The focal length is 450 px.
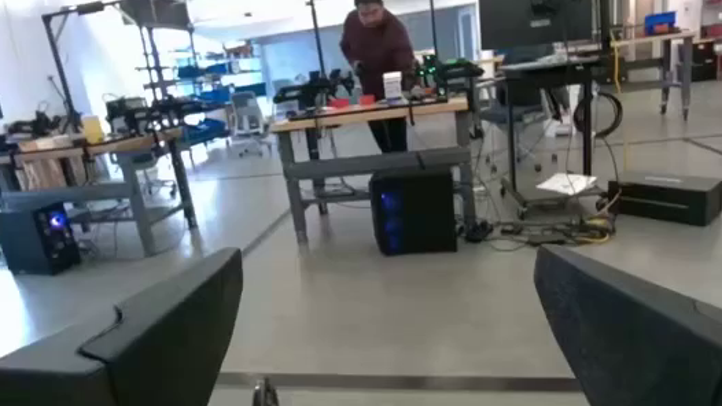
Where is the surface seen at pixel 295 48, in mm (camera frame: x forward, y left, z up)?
(4213, 619, 1466)

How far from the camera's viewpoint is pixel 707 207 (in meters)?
2.06

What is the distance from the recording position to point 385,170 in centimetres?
226.7

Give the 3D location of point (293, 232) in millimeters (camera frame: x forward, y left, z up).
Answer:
(2712, 412, -178)

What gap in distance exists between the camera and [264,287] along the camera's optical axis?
6.893 ft

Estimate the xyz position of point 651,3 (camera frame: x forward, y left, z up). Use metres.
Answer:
(4.375, -2.877, 1.978)

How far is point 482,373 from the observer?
1407 mm

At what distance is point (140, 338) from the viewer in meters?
0.07

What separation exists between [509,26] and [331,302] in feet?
4.99

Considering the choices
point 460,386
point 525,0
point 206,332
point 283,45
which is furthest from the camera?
point 283,45

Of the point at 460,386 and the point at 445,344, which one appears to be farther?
the point at 445,344

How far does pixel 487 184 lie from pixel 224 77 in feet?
9.04

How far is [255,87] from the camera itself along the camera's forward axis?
4.28 m

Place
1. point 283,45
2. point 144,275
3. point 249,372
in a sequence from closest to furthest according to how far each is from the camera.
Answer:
point 249,372
point 144,275
point 283,45

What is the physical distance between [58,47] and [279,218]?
7.592 ft

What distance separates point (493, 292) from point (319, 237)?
3.628ft

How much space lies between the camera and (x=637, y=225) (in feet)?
6.86

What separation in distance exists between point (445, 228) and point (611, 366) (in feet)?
6.86

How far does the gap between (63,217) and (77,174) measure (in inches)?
10.89

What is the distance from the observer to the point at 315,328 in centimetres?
173.7

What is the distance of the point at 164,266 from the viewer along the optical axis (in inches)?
95.30

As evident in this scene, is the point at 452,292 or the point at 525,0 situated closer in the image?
the point at 452,292

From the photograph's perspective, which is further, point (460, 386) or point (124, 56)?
point (124, 56)
